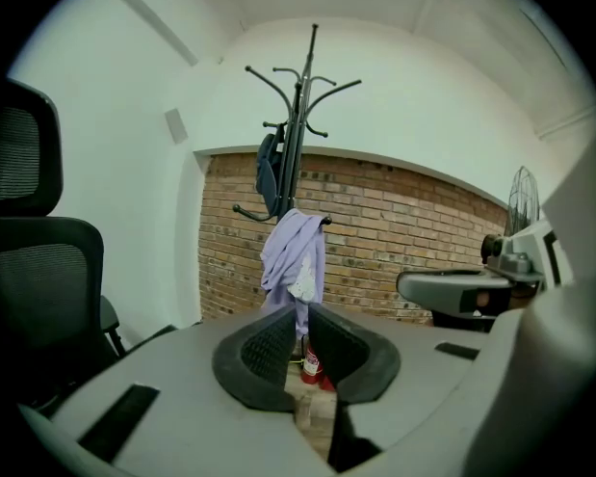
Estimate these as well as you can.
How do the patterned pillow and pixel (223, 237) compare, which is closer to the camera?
I can't spot any patterned pillow.
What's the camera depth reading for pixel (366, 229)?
76.7cm.
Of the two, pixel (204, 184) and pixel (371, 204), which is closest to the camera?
Pixel (371, 204).
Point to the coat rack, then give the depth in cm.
(298, 134), 37.3cm
